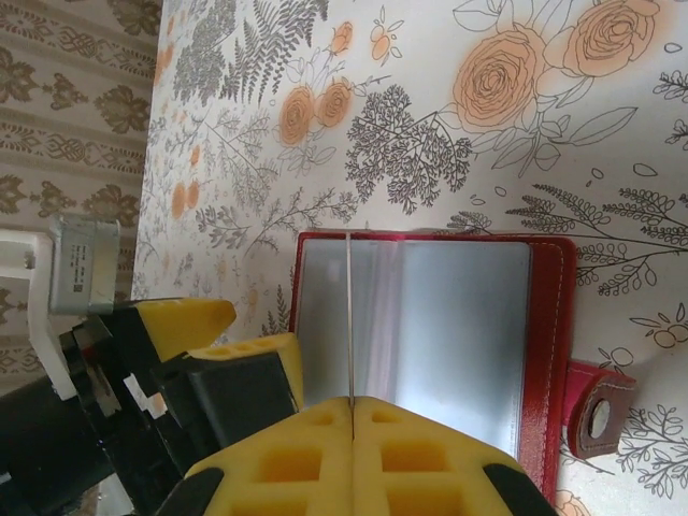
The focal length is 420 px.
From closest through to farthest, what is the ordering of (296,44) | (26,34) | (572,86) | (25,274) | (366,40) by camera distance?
(572,86) < (25,274) < (366,40) < (296,44) < (26,34)

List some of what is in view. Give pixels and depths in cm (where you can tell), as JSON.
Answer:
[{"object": "card holder", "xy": [543, 323], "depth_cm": 14.3}, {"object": "credit card", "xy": [350, 323]}]

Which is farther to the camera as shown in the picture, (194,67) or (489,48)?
(194,67)

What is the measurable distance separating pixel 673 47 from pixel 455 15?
91 mm

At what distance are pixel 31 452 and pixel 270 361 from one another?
0.324 ft

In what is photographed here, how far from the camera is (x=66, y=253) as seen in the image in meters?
0.171

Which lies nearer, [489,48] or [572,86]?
[572,86]

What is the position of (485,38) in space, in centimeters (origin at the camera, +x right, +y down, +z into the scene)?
(5.8, -9.2, 17.4)

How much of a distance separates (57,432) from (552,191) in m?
0.215

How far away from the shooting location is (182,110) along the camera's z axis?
1.490 ft

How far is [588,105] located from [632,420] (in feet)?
0.335

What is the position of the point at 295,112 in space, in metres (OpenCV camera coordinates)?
(-0.035, -0.097, 0.281)

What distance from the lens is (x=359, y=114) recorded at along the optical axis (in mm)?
231

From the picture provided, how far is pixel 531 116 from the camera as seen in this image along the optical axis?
0.156m

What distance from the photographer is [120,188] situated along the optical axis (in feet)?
1.966

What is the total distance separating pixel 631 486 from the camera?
124mm

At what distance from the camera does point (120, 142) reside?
595 mm

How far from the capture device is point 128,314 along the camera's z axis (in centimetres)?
24.9
